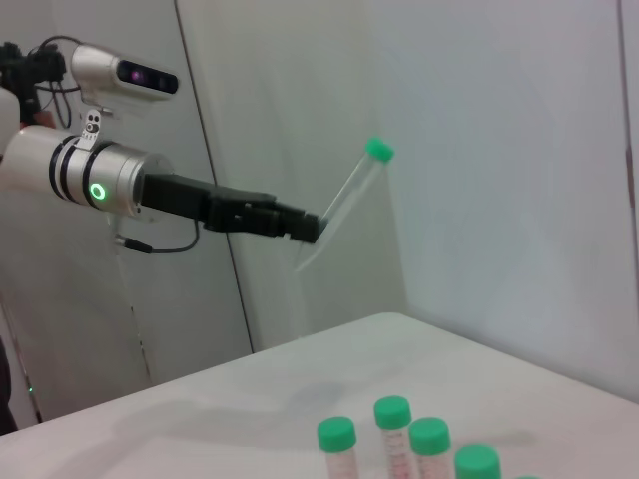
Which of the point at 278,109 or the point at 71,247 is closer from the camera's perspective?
the point at 278,109

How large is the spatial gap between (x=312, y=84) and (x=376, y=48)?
1.288ft

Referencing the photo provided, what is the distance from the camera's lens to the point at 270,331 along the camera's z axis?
171.5 centimetres

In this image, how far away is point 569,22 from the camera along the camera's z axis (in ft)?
1.69

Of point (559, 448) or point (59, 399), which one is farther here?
point (59, 399)

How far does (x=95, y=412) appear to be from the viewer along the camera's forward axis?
682 mm

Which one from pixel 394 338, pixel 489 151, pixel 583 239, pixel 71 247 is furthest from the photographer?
pixel 71 247

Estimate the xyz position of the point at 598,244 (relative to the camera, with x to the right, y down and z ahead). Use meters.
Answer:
(0.243, 0.003, 0.545)

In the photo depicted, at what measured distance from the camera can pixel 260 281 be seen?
1.68 meters

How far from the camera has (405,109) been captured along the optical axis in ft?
2.47

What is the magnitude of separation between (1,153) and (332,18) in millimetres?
685

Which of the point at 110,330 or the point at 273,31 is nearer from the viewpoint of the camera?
the point at 273,31

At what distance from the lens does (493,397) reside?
0.58 meters

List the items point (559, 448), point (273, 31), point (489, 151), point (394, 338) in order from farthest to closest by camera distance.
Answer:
1. point (273, 31)
2. point (394, 338)
3. point (489, 151)
4. point (559, 448)

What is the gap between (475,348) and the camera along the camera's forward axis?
69.6 cm

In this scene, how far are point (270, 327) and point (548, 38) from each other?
1.29 meters

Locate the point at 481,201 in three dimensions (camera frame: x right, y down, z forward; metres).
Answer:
(0.172, -0.045, 0.670)

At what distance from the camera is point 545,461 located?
0.47 m

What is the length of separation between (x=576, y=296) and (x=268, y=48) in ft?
2.98

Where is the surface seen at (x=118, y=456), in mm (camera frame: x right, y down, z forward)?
(-196, 203, 575)

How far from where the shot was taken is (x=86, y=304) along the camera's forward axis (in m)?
1.73

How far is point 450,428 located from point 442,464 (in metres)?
0.24

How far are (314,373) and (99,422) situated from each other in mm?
237
